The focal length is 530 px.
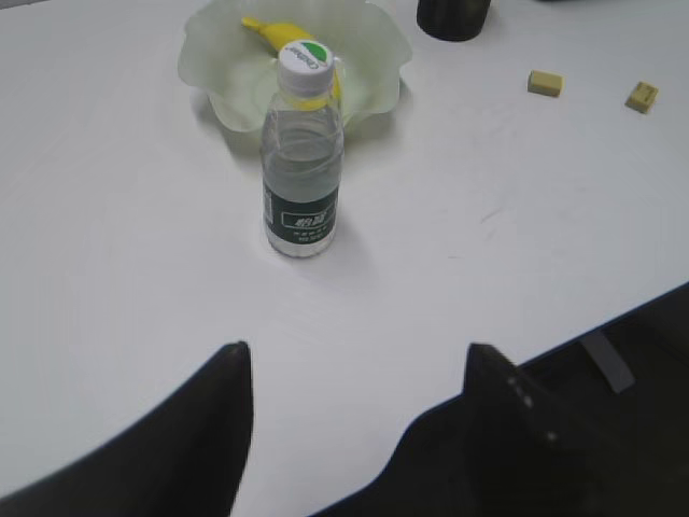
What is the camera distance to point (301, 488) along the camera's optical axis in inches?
12.80

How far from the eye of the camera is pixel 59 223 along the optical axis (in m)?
0.42

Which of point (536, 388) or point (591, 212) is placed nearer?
point (536, 388)

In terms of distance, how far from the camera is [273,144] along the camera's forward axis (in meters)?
0.33

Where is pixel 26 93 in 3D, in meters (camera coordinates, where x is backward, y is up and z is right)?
(-0.507, 0.138, -0.302)

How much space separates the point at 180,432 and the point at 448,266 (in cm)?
36.0

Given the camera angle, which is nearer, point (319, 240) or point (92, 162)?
point (319, 240)

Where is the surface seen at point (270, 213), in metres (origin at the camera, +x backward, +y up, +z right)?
(-0.378, 0.018, -0.053)

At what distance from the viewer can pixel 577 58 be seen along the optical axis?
1.932 ft

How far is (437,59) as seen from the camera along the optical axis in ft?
1.89

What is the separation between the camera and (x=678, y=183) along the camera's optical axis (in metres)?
0.49

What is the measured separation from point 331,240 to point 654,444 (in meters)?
0.97

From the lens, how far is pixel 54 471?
0.32 m

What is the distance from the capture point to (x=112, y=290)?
39.3 cm

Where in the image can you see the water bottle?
[303,162]

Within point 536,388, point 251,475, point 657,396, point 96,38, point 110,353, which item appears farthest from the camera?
point 657,396

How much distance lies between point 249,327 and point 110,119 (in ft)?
0.84

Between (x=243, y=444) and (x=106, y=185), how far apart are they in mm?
392
